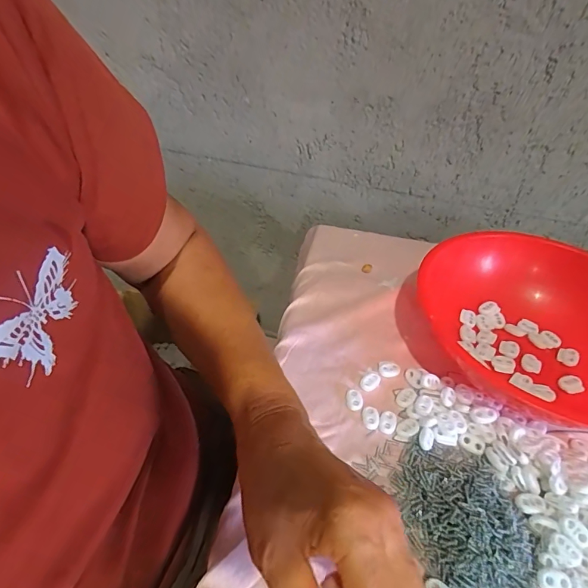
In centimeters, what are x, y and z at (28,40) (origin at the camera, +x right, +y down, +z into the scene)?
(-11.7, -11.1, 18.4)

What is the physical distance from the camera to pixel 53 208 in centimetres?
19.8

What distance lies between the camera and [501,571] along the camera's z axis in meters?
0.267

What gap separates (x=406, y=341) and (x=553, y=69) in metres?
0.505

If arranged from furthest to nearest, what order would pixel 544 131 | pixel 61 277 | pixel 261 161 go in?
pixel 261 161
pixel 544 131
pixel 61 277

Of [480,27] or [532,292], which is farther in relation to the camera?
[480,27]

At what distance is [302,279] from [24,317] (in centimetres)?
35.3

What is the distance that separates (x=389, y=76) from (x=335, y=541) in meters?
0.683

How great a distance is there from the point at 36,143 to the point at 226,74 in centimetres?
62.0

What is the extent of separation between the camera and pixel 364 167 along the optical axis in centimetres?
78.1

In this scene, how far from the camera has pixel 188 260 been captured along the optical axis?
33.6 cm

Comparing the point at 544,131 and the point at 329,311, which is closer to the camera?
the point at 329,311

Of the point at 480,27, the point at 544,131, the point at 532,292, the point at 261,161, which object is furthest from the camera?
the point at 261,161

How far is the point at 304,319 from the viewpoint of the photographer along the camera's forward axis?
45.0 centimetres

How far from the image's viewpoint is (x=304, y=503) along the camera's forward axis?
7.93 inches

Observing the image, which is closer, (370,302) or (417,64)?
(370,302)

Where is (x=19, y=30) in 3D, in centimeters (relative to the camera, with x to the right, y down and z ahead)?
(-11.8, -11.3, 18.1)

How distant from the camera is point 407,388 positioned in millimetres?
391

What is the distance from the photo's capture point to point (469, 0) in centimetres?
59.4

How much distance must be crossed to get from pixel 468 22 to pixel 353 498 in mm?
688

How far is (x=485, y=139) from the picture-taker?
0.706 meters

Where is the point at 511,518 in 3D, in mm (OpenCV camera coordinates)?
(159, 164, 290)
